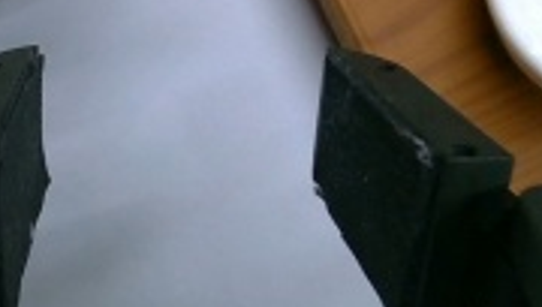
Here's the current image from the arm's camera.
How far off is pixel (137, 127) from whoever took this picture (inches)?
5.3 inches
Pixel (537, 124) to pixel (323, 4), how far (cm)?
6.0 centimeters
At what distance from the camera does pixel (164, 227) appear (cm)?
13.1 centimeters
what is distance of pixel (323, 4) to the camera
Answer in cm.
16.2 centimeters
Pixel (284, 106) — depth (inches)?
6.0 inches
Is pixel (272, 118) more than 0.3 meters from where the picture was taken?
no
